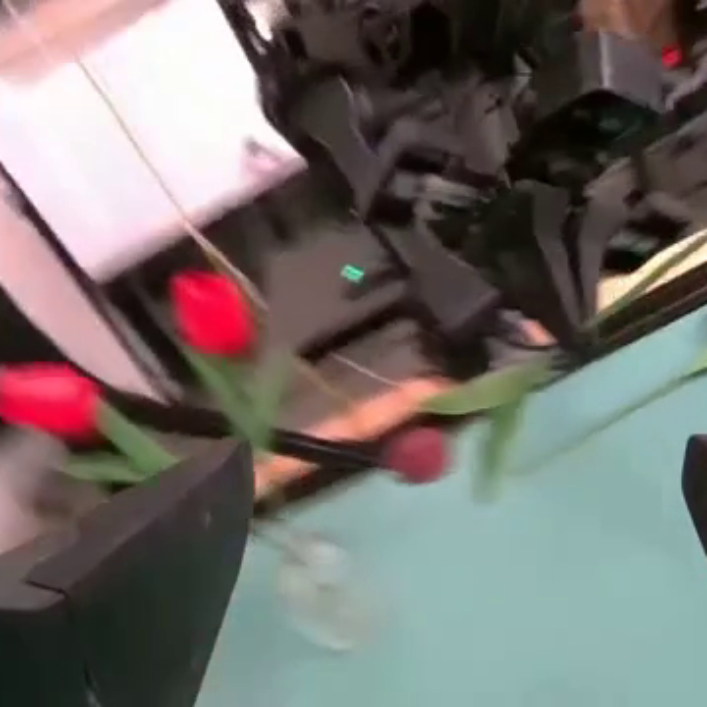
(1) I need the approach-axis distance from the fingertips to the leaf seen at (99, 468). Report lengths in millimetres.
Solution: about 225 millimetres
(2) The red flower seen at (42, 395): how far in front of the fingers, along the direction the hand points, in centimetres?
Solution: about 19.8 centimetres
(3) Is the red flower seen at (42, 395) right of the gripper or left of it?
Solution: left
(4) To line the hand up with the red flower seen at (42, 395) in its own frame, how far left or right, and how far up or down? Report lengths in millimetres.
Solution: 205 millimetres to the left; 77 millimetres down
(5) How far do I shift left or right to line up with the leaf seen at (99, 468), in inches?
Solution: 7.8 inches to the left
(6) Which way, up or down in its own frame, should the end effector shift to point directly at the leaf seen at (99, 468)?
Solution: down
